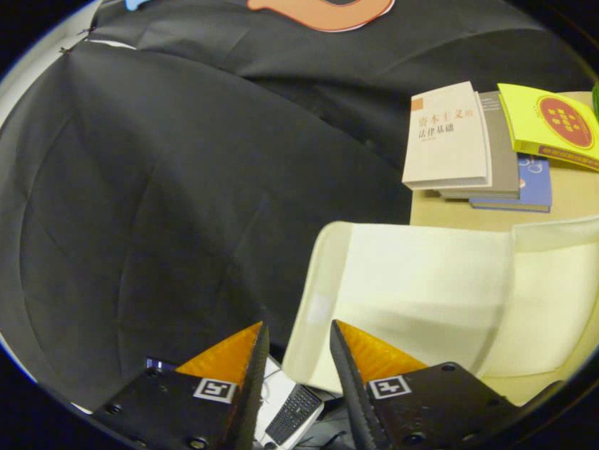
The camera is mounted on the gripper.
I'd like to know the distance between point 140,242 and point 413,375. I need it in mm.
649 mm
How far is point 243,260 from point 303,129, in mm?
492 mm
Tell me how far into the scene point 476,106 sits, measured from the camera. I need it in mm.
291 mm
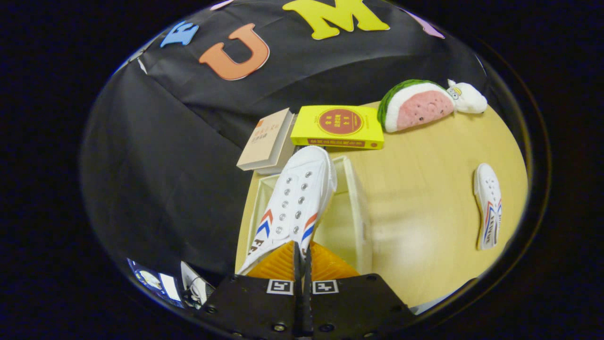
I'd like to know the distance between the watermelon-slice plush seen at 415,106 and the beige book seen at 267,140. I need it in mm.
469 mm
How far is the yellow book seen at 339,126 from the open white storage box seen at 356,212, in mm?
311 mm
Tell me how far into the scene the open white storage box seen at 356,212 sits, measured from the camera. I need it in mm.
186 mm
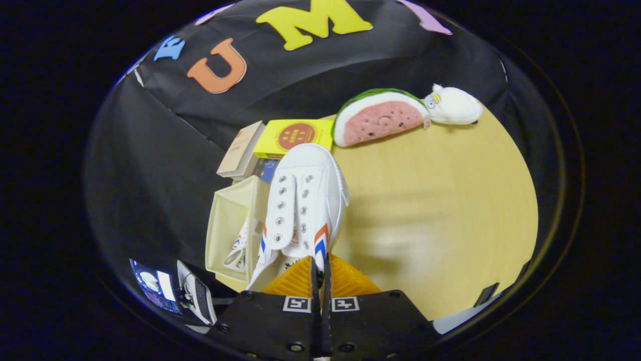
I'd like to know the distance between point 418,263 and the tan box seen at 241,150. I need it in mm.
667 mm
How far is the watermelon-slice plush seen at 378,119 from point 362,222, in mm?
302 mm
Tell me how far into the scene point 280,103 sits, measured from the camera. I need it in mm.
607 mm
